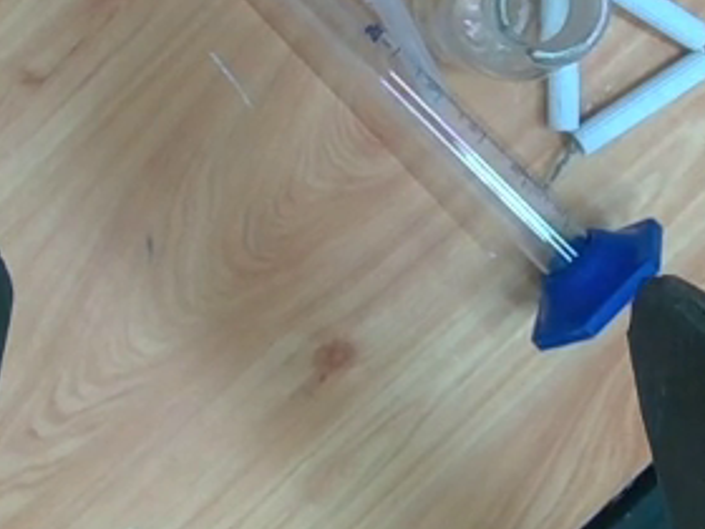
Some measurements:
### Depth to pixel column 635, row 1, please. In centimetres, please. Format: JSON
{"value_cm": 36.7}

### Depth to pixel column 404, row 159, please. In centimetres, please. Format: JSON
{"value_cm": 37.7}

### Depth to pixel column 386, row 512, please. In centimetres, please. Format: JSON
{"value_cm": 40.8}

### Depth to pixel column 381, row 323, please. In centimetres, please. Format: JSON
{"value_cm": 39.1}

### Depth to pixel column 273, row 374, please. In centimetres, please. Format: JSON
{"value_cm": 38.9}

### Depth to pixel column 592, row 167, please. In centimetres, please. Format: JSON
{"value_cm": 38.9}

